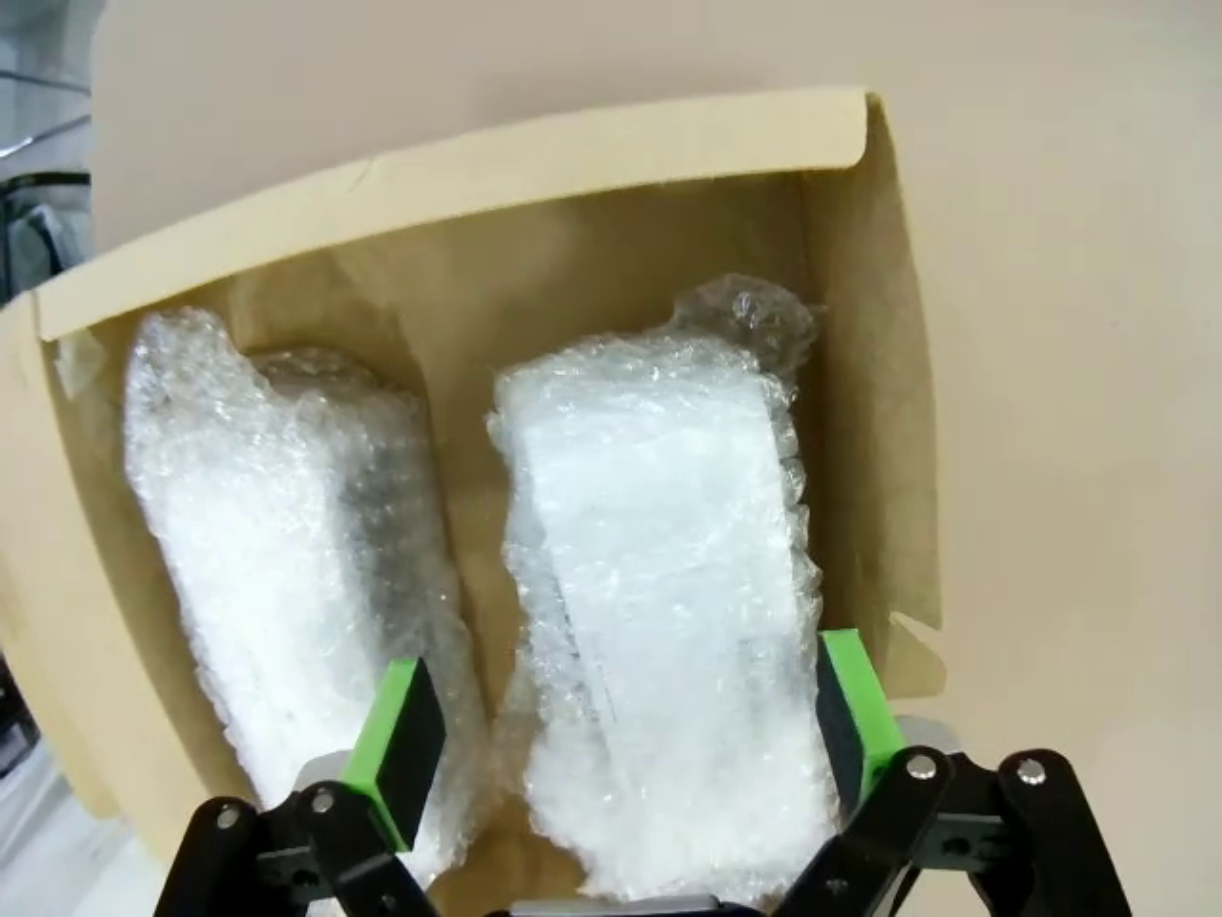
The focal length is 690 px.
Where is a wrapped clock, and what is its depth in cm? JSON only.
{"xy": [661, 650], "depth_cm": 14.3}
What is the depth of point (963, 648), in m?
0.23
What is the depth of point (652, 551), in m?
0.14
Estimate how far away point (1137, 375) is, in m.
0.19
